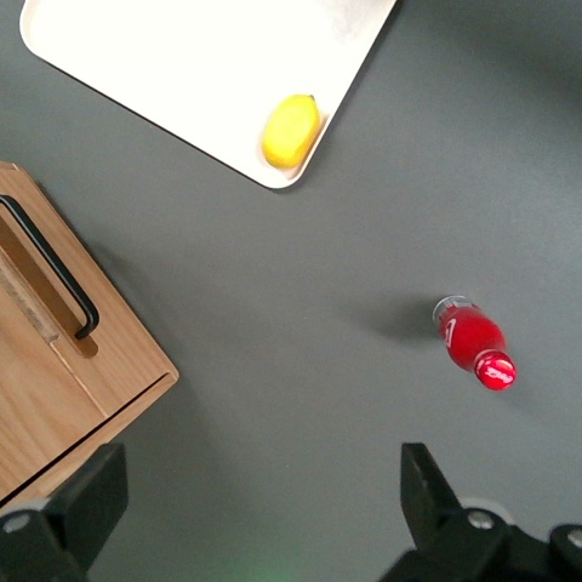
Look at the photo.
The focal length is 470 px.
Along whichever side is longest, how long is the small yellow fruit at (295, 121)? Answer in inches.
3.2 in or so.
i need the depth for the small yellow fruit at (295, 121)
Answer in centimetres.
Its depth is about 48.1 cm.
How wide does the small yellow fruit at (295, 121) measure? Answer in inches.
Just about 2.0 in.
